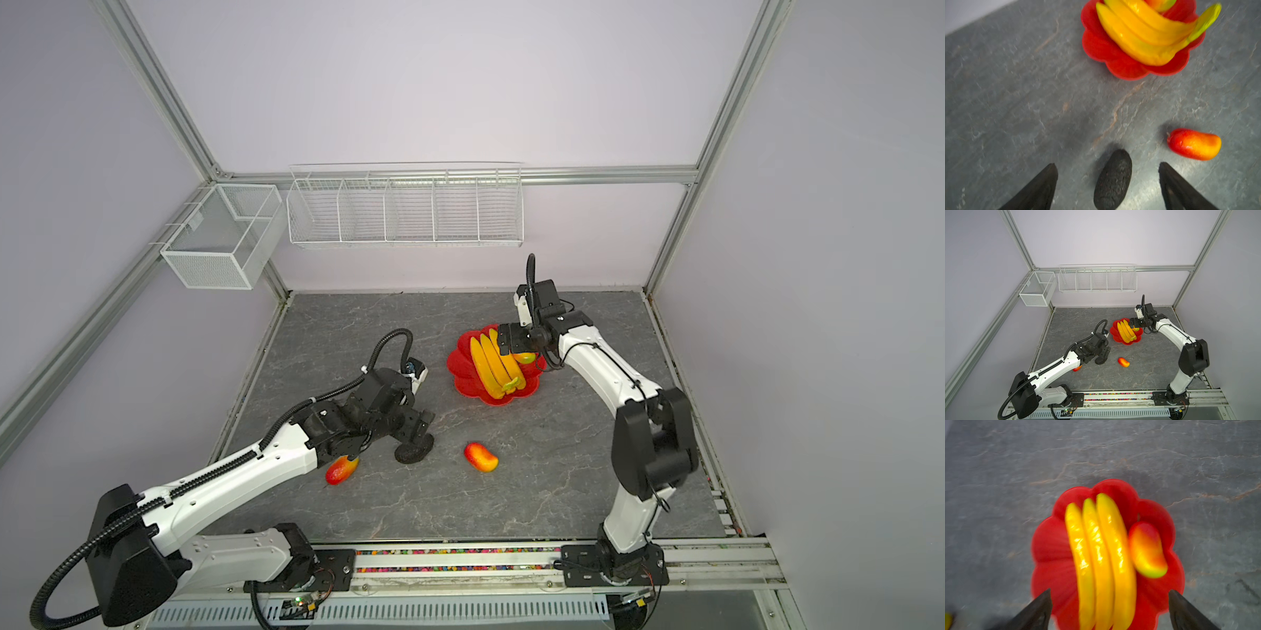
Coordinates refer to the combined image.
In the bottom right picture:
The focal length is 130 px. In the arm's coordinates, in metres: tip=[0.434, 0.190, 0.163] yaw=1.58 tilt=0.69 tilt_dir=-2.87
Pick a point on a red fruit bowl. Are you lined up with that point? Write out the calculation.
Red fruit bowl: at (1053, 549)
Where the gripper would land if lowered straight down: (1122, 574)
Gap right in the image ≈ -0.137 m
Gap up in the image ≈ 0.036 m
Image right, in the arm's axes = (cos(yaw), sin(yaw)) = (cos(1.58), sin(1.58)) = (-0.009, 1.000)
Image up, in the arm's axes = (-sin(yaw), cos(yaw)) = (-1.000, -0.009)
Move = gap right · image right + gap up · image up = -0.137 · (-0.009, 1.000) + 0.036 · (-1.000, -0.009) = (-0.035, -0.137) m
Target = tip + move = (0.434, 0.190) + (-0.035, -0.137) = (0.399, 0.053) m
Distance to move = √((-0.035)² + (-0.137)²) = 0.141 m
Lined up (within 0.02 m)? 0.141 ≥ 0.02, so no
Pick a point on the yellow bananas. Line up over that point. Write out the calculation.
Yellow bananas: at (1098, 543)
Where the gripper would land if lowered straight down: (1122, 574)
Gap right in the image ≈ -0.037 m
Gap up in the image ≈ 0.043 m
Image right, in the arm's axes = (cos(yaw), sin(yaw)) = (cos(1.58), sin(1.58)) = (-0.009, 1.000)
Image up, in the arm's axes = (-sin(yaw), cos(yaw)) = (-1.000, -0.009)
Move = gap right · image right + gap up · image up = -0.037 · (-0.009, 1.000) + 0.043 · (-1.000, -0.009) = (-0.043, -0.037) m
Target = tip + move = (0.434, 0.190) + (-0.043, -0.037) = (0.391, 0.153) m
Distance to move = √((-0.043)² + (-0.037)²) = 0.057 m
Lined up to begin with (within 0.02 m)? 0.057 ≥ 0.02, so no
